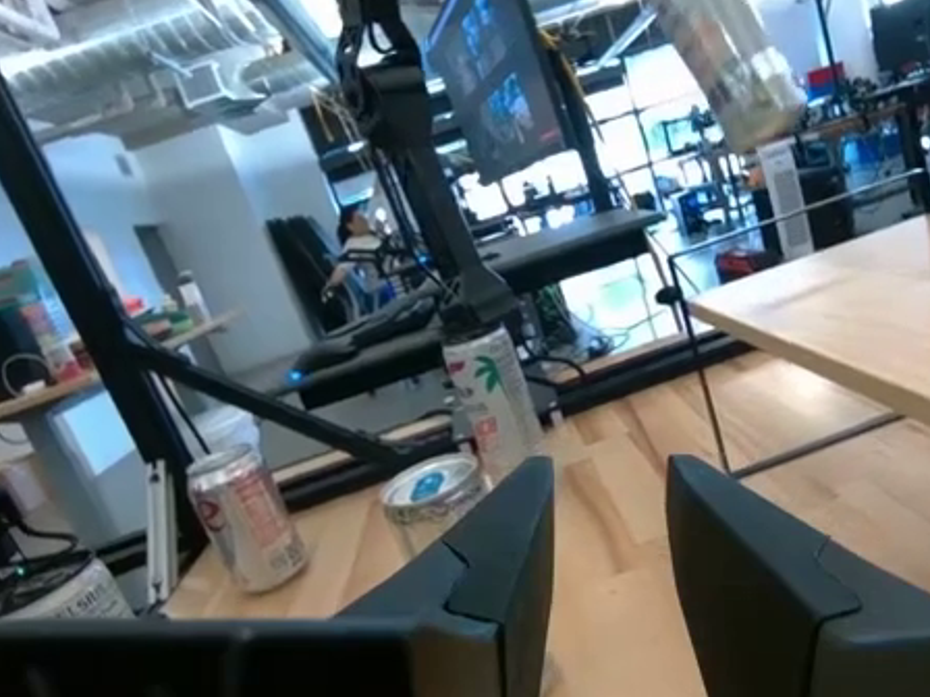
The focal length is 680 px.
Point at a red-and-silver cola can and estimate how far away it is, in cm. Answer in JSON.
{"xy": [233, 488], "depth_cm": 55.3}
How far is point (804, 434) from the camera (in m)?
0.556
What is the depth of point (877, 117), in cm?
381.8
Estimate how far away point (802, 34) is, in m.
4.530
